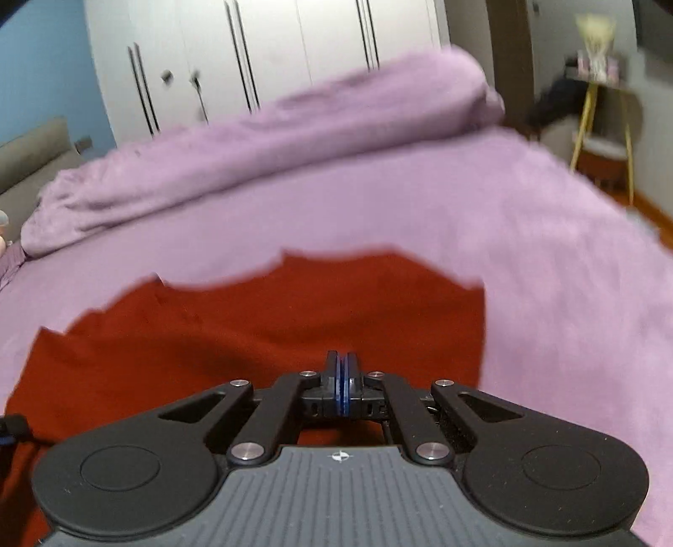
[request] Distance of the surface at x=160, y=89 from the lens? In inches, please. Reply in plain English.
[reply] The surface at x=160, y=89 appears at a camera distance of 60.3 inches.
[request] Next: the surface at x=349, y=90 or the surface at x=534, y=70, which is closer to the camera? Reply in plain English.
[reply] Looking at the surface at x=349, y=90 and the surface at x=534, y=70, what sits nearer the lens is the surface at x=349, y=90.
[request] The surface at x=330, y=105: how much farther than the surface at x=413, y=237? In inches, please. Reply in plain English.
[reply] How much farther the surface at x=330, y=105 is than the surface at x=413, y=237 from the camera: 13.6 inches.
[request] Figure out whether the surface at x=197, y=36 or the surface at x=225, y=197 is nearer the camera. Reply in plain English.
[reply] For the surface at x=225, y=197 versus the surface at x=197, y=36, closer to the camera is the surface at x=225, y=197.
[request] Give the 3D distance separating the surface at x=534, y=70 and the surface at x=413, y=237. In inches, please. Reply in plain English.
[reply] Measured in 3D, the distance from the surface at x=534, y=70 to the surface at x=413, y=237 is 110.9 inches.
